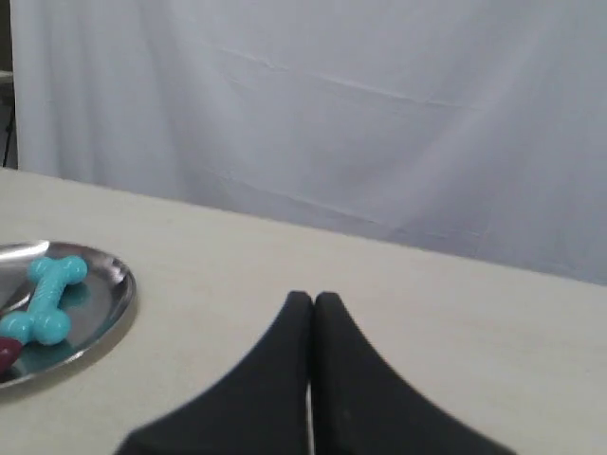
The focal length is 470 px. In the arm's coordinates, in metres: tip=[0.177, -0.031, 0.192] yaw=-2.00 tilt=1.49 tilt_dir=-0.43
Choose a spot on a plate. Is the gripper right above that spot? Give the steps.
Plate: at (98, 303)
Where the gripper would land: below the picture
Offset right in the picture ≈ -0.206 m
Offset up in the picture ≈ 0.317 m
Picture right, in the arm's axes = (cos(yaw), sin(yaw)) = (cos(-2.00), sin(-2.00)) = (-0.416, -0.909)
Picture up, in the arm's axes = (-sin(yaw), cos(yaw)) = (0.909, -0.416)
Move = offset right × picture right + offset up × picture up = -0.206 × (-0.416, -0.909) + 0.317 × (0.909, -0.416) = (0.374, 0.055) m
Goal = tip + move = (0.177, -0.031) + (0.374, 0.055) = (0.551, 0.024) m
Length of the move = √(0.374² + 0.055²) = 0.378 m
Lined up (within 0.02 m)? 0.378 ≥ 0.02, so no
